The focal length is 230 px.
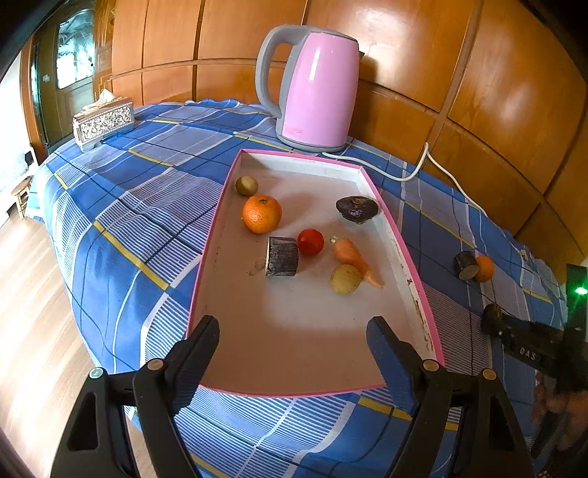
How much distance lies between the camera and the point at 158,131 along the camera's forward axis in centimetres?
40.6

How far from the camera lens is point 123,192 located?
24.2cm

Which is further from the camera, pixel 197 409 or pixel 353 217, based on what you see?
pixel 353 217

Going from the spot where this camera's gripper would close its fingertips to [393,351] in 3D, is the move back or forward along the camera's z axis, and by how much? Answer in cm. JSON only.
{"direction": "back", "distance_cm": 5.1}

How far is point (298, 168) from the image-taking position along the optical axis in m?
0.317

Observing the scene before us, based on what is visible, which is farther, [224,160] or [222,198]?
[224,160]

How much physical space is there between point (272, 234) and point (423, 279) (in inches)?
7.25

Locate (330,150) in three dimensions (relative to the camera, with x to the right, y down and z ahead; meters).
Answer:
(0.074, -0.201, 0.392)

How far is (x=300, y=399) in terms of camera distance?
5.47 inches

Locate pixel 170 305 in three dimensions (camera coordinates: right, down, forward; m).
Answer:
(-0.101, 0.041, 0.165)

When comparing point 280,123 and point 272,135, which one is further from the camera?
point 272,135

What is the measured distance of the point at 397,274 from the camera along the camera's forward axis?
0.709 ft

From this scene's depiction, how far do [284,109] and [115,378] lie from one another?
431 mm

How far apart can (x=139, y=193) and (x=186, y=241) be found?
0.131 m

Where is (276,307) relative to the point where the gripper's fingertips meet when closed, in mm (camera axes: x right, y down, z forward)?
(-12, 6, 48)

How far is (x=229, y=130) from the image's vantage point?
41.0 cm

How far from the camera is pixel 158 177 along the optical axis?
0.926 ft

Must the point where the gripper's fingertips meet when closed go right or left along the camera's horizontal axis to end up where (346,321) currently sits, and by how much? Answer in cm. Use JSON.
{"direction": "right", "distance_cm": 4.5}

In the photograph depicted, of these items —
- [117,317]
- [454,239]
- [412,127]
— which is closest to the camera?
[117,317]

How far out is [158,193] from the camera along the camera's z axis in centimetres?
25.3

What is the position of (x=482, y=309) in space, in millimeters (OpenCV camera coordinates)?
(266, 74, 226)

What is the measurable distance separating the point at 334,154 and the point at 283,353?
0.376 meters

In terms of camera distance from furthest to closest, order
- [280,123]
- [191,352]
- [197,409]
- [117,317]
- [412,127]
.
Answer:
[412,127] → [280,123] → [117,317] → [197,409] → [191,352]

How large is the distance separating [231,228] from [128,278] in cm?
11.8

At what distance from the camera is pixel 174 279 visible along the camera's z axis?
18.0cm

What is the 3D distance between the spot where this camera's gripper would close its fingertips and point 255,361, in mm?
51

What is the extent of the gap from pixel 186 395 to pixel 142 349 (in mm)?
126
